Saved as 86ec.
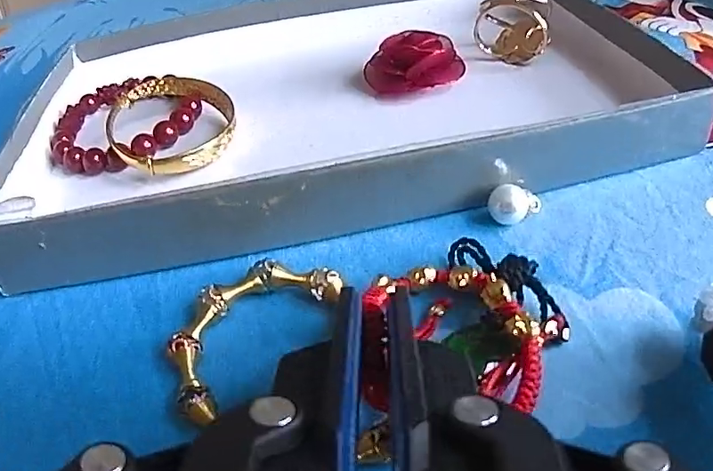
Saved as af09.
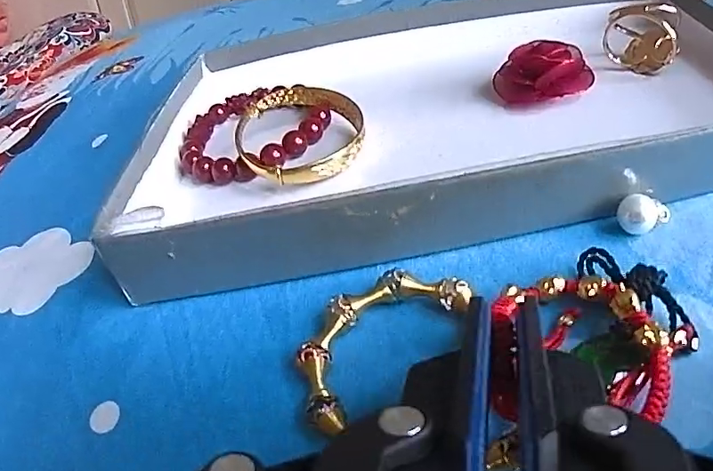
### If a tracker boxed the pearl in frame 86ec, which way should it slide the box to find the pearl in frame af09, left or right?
Right.

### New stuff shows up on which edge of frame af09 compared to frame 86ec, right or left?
Left.

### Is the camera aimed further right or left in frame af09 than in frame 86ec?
Left.

